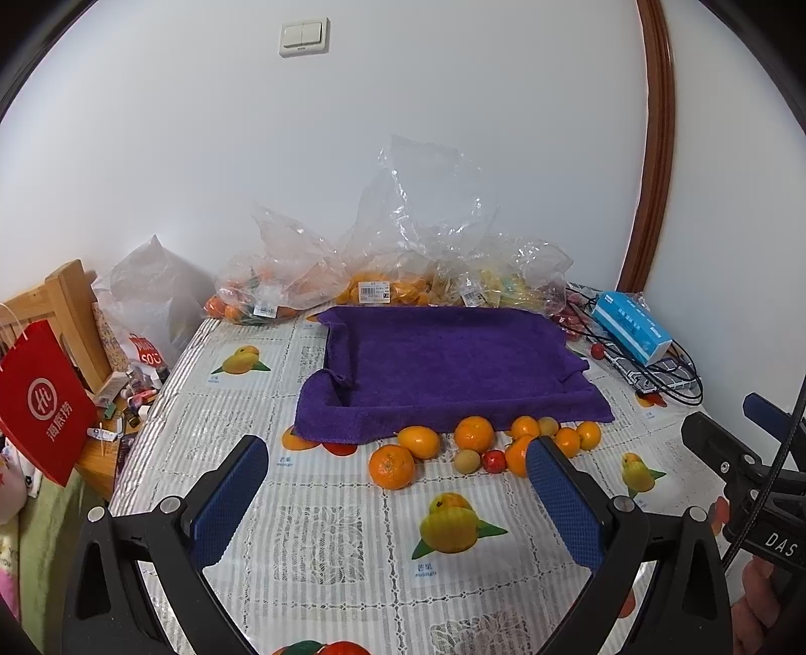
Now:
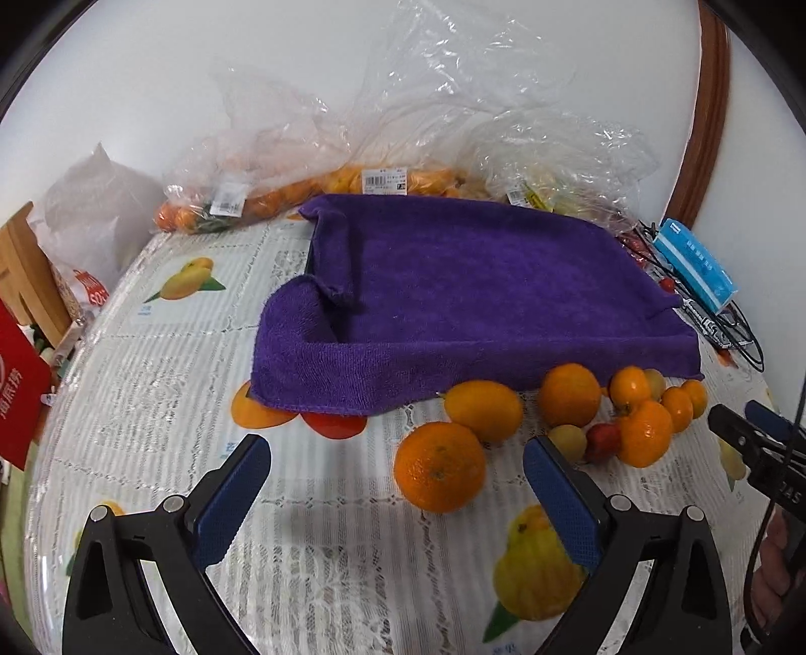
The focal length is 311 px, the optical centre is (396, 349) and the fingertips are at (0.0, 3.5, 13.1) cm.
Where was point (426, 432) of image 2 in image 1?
[383, 448]
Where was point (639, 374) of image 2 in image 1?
[530, 421]
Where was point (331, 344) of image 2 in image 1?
[339, 407]
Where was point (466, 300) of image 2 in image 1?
[420, 380]
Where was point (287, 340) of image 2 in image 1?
[315, 404]
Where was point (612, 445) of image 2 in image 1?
[499, 463]
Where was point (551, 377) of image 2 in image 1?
[461, 424]
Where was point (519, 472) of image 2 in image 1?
[440, 475]
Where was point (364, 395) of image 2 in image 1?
[356, 433]
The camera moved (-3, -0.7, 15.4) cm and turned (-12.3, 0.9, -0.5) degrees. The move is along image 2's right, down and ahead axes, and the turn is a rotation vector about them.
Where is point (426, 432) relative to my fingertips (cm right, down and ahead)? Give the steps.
In image 1: (383, 448)
Lens distortion: small
Corrected for the turn = (383, 448) rotated by (12.3, -0.9, 0.5) degrees = (378, 378)
Parallax in y = 378 − 432 = -54 px
Pixels from centre = 378 − 349 = 29 px
Depth = (focal length × move down − pixels from centre × move ahead) / parallax = (311 × (-0.7) − 29 × 15.4) / (-54) = (-217.7 − 446.6) / (-54) = -664.3 / (-54) = 12.3 cm
Right of the camera = (x − centre x) × depth / focal length = (426 − 396) × 12.3 / 311 = 1.2 cm
Down from the camera = (y − centre y) × depth / focal length = (432 − 349) × 12.3 / 311 = 3.3 cm
From the fingertips = (right, down, depth) − fingertips = (1.2, 3.3, 12.3) − (0.0, 3.5, 13.1) = (1.2, -0.2, -0.8) cm
Between the fingers? yes
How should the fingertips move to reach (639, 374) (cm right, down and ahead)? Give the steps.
In image 1: (530, 421)
Lens distortion: too large to triangulate
Depth by eye ≈ 16.6 cm
Right of the camera ≈ 16.8 cm
Down from the camera ≈ 1.7 cm
From the fingertips = (right, down, depth) − fingertips = (16.8, 1.7, 16.6) − (0.0, 3.5, 13.1) = (16.8, -1.8, 3.5) cm
Between the fingers? no
